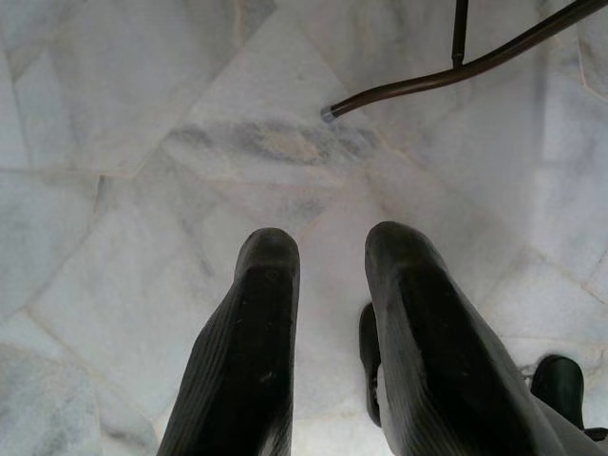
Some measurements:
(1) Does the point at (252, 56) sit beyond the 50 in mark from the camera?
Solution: No
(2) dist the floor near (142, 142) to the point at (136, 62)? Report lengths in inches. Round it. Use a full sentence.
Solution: Measured point to point, the floor near (142, 142) and the point at (136, 62) are 7 in apart.
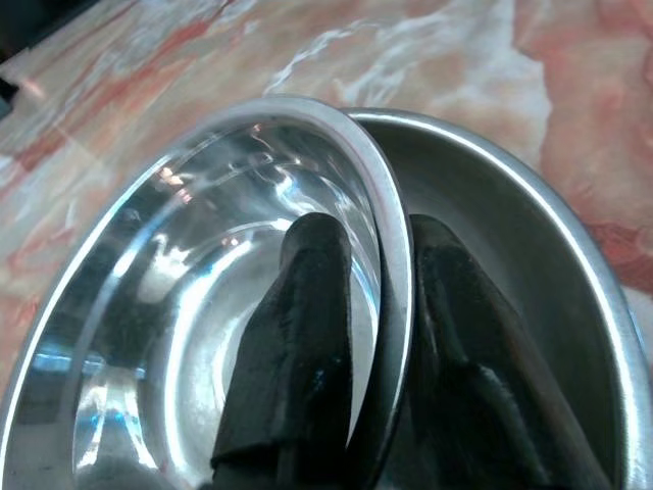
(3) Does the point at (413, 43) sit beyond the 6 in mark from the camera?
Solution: Yes
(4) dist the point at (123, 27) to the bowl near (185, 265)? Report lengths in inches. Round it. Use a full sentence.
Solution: Measured point to point, the point at (123, 27) and the bowl near (185, 265) are 20 in apart.
